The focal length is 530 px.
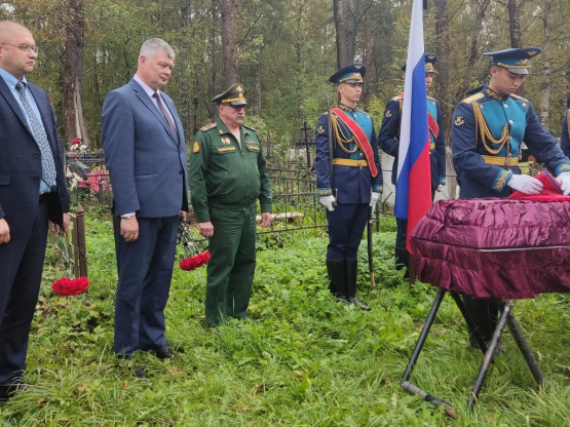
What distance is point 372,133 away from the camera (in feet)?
15.8

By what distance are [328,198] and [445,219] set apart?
1902 mm

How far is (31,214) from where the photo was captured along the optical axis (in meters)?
2.66

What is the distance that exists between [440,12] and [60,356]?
16.0 m

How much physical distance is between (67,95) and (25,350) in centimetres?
1645

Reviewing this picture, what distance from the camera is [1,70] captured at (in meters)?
2.63

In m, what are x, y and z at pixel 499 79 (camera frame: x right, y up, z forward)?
(1.50, 0.94, 3.81)

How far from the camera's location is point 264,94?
4021 centimetres

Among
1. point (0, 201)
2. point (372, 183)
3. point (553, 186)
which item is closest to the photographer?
point (0, 201)

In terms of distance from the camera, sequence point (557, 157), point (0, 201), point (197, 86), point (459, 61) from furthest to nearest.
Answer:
point (197, 86) → point (459, 61) → point (557, 157) → point (0, 201)

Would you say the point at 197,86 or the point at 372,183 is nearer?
the point at 372,183

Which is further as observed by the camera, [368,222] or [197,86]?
[197,86]

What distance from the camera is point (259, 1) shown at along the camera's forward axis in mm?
33812

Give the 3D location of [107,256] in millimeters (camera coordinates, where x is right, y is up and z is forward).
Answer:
(-2105, -505, 6123)

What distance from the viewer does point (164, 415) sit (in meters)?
2.71

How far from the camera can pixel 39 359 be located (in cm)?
327

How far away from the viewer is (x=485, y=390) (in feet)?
9.57

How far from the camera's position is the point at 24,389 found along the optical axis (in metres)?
2.81

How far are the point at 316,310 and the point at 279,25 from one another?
115 ft

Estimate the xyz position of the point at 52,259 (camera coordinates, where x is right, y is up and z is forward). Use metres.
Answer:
(-2.34, -0.46, 5.18)

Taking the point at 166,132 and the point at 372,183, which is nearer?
the point at 166,132

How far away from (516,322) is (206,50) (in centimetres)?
3191

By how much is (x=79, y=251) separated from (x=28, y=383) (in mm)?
1531
